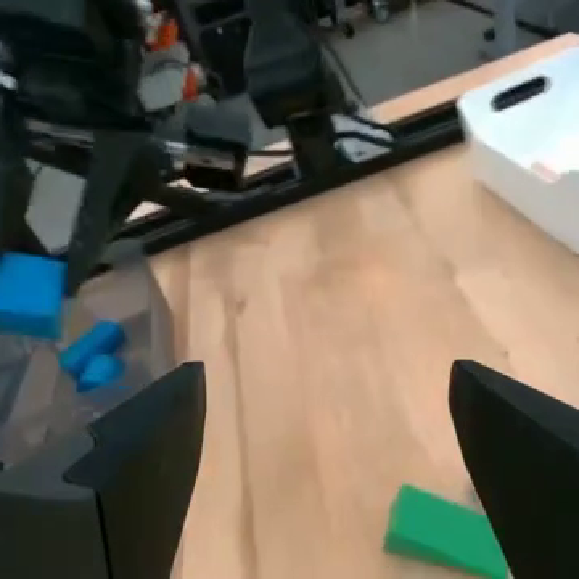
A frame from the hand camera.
Which sideways error, right or left from the camera's view, does the gripper have when the green block at (439, 533) is the reference?
left
Told to pick the object farther right in the photo, which should the robot choose: the blue block at (24, 290) or the green block at (439, 533)?
the green block
